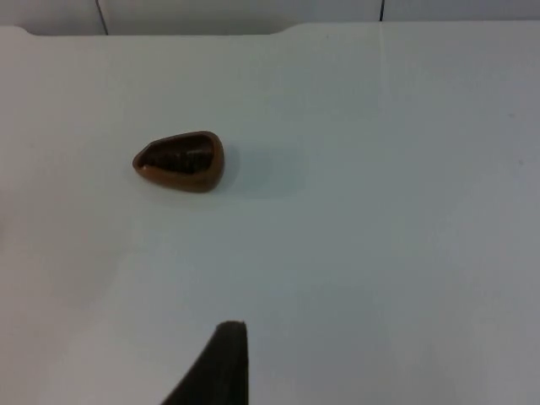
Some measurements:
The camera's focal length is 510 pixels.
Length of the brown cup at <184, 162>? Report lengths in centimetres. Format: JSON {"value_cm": 9.4}
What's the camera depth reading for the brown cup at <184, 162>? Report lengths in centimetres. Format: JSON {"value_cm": 53.6}
